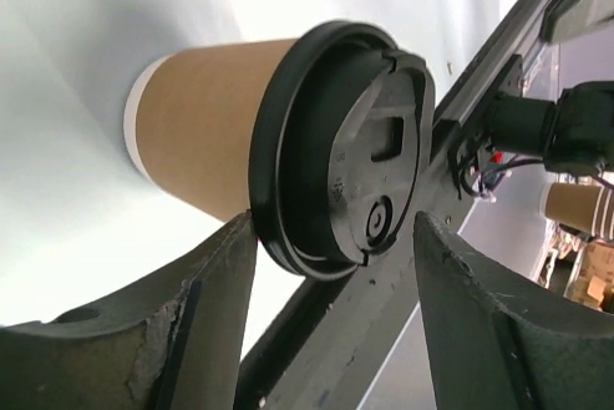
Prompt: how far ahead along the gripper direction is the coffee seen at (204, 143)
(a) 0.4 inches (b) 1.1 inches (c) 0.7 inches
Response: b

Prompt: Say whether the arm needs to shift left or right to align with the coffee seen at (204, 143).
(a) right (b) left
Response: b

